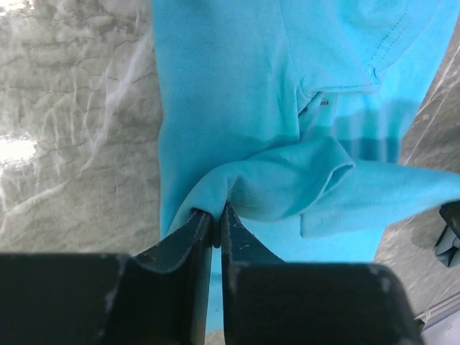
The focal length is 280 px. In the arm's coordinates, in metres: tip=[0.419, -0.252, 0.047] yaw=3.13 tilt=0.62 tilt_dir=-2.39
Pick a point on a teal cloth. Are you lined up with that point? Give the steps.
Teal cloth: at (292, 97)
Where the gripper would land if lowered straight down: (196, 182)
Error right in the picture ≈ 0.051 m
Error up in the picture ≈ 0.052 m
Picture right, in the arm's axes = (cos(yaw), sin(yaw)) = (cos(3.13), sin(3.13)) = (-1.000, 0.012)
Picture up, in the arm's axes = (-sin(yaw), cos(yaw)) = (-0.012, -1.000)
Move = error right · picture right + error up · picture up = 0.051 · (-1.000, 0.012) + 0.052 · (-0.012, -1.000) = (-0.052, -0.051) m
Target = tip + move = (0.419, -0.252) + (-0.052, -0.051) = (0.367, -0.303) m
Distance to move = √((-0.052)² + (-0.051)²) = 0.073 m
Lined up (within 0.02 m)? 0.073 ≥ 0.02, so no
